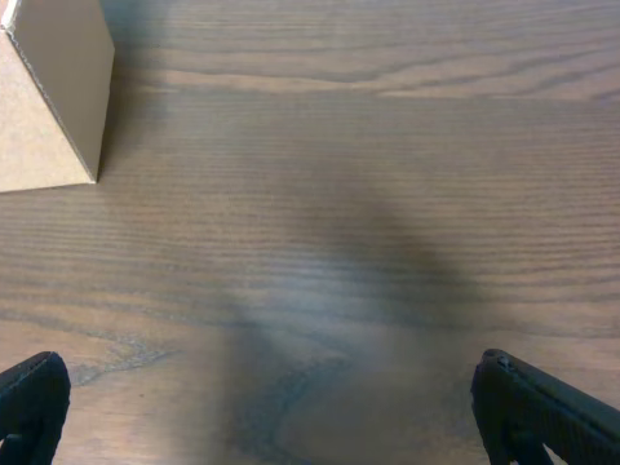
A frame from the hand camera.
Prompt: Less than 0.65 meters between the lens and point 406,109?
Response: yes

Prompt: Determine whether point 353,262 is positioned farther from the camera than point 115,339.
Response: yes

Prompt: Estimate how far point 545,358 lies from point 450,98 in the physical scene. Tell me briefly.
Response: approx 0.173 meters

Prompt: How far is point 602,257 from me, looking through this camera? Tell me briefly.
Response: Roughly 0.230 meters from the viewpoint.

